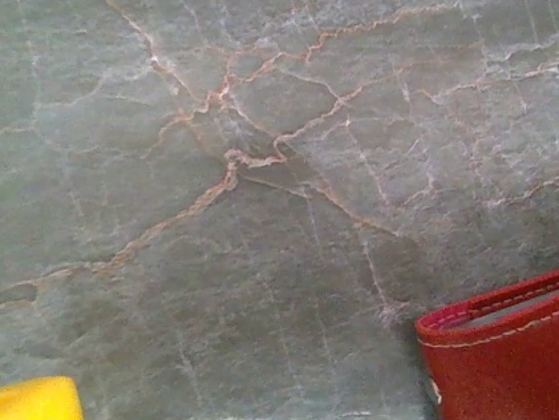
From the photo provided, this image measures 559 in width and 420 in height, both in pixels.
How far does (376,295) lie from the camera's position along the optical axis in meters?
0.13

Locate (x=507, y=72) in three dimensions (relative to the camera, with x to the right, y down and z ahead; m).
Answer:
(0.059, -0.036, 0.129)

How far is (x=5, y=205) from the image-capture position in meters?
0.12

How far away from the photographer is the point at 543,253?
0.435ft

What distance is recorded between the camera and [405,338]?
132mm

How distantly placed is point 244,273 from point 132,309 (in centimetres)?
2.8

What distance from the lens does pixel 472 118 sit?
129 millimetres

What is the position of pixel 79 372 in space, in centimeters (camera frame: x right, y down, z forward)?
(-4.7, 3.8, 12.9)

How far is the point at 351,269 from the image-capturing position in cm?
13.0

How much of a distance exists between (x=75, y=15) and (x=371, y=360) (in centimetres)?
10.9

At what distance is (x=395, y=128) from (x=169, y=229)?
0.06 metres

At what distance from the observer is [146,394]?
13.0 cm

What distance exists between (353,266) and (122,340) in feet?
0.19

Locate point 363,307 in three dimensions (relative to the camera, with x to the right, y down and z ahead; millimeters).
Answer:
(21, 25, 131)

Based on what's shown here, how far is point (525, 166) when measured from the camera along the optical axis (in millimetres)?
131

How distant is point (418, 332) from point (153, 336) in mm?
63

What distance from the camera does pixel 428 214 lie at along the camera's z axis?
0.427 ft

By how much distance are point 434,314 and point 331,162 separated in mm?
46
